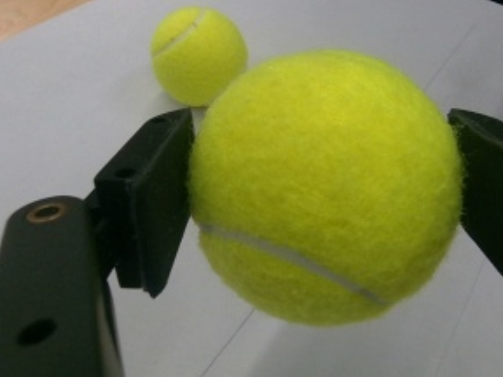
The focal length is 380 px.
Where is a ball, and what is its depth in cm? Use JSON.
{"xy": [323, 187], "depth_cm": 8.0}
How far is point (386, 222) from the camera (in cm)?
8.1
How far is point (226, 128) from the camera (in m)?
0.090
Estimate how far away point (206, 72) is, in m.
0.240
